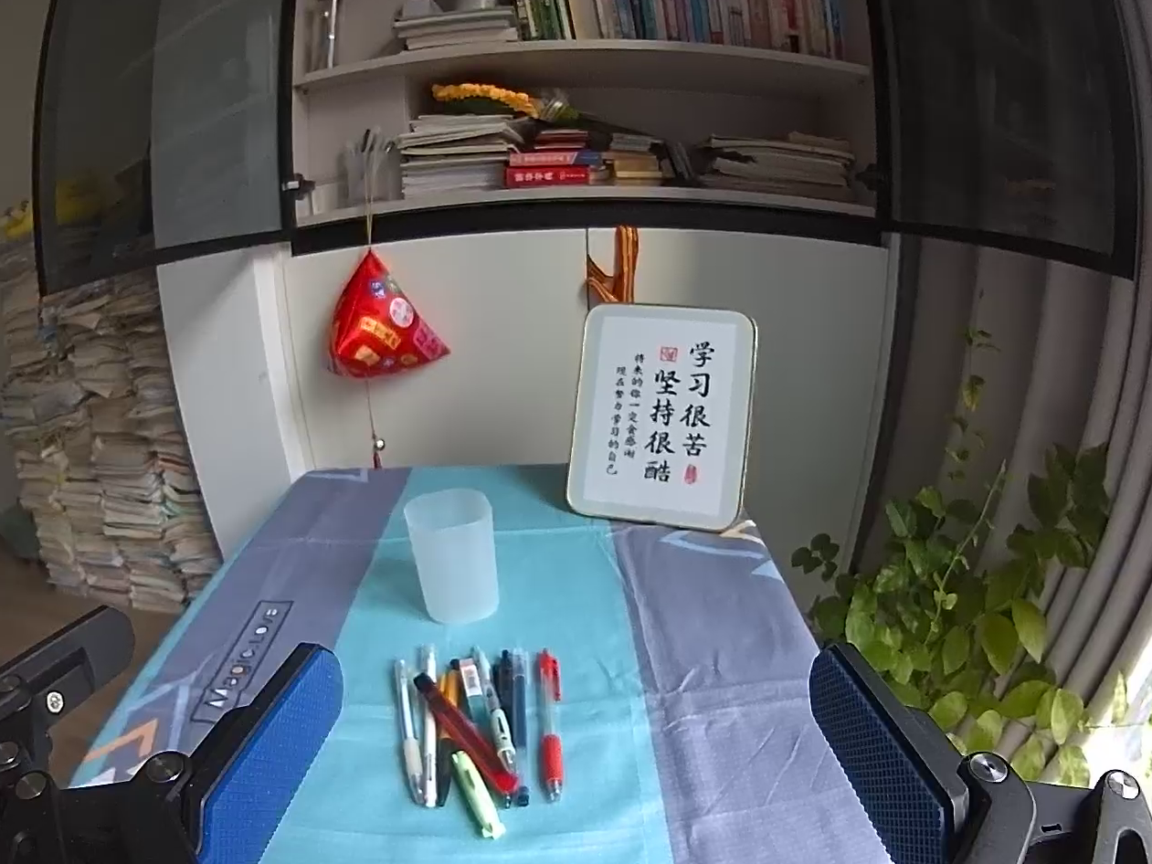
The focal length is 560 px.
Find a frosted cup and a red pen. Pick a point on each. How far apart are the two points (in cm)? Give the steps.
Frosted cup: at (453, 542), depth ≈ 43.1 cm
Red pen: at (549, 678), depth ≈ 40.2 cm
Offset across the image ≈ 12.5 cm
Depth offset = 43.1 - 40.2 = 2.9 cm
Straight-line distance = sqrt(offset across the image^2 + depth offset^2) = sqrt(12.5^2 + 2.9^2) = 12.8 cm
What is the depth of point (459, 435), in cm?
96.3
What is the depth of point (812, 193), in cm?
87.7
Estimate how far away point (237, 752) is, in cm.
7.0
